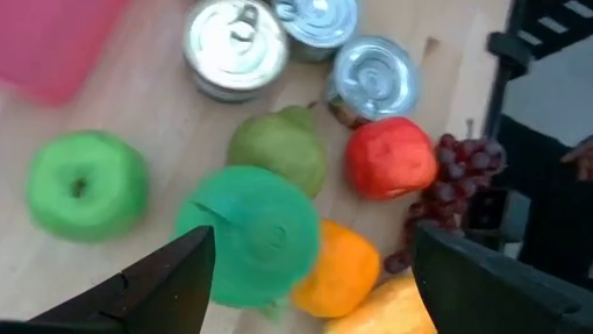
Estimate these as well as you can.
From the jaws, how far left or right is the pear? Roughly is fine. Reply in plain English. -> 8 mm to the left.
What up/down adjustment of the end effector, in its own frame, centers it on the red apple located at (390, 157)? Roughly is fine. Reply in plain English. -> The gripper should go 35 mm down.
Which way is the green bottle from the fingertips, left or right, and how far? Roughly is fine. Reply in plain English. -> Around 20 mm to the left.
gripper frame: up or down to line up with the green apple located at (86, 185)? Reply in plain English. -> The gripper should go down.
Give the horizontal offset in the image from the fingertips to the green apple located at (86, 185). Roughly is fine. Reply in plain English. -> Probably 127 mm to the left.
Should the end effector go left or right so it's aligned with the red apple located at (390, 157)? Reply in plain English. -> right
